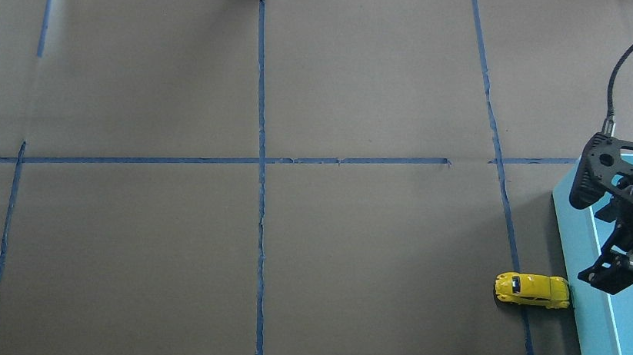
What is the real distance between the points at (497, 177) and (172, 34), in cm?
62.4
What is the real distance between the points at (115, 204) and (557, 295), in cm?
69.0
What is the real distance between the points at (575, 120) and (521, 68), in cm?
13.3
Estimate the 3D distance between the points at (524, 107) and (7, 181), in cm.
88.6
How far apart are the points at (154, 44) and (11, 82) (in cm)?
25.8
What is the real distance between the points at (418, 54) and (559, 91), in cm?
25.3
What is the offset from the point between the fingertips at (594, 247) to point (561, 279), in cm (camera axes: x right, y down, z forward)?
2.1, 5.3, 11.6
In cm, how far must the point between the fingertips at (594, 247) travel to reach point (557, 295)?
12.9
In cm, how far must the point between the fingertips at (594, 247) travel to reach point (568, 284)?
13.7
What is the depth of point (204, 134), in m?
0.916
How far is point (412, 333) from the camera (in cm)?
79.7
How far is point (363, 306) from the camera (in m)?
0.814
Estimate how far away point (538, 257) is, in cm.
84.3
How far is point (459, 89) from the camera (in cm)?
94.8
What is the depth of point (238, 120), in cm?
92.9
